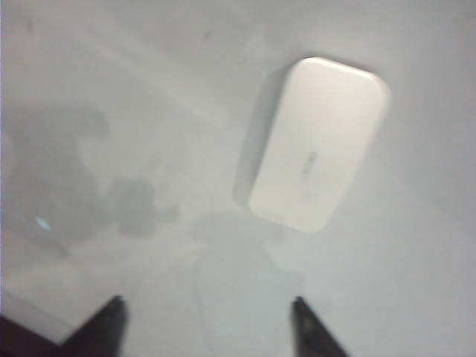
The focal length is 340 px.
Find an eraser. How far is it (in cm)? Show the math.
Location: (316, 142)
Endpoints: (270, 130), (361, 160)
Apparent size = sqrt((361 - 270)^2 + (160 - 130)^2) = 96 px
True size: about 7.0 cm
Depth = focal length * true size / apparent size = 340 * 7.0 / 96 = 24.8 cm
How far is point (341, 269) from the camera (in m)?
0.325
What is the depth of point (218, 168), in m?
0.282
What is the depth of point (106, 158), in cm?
29.5
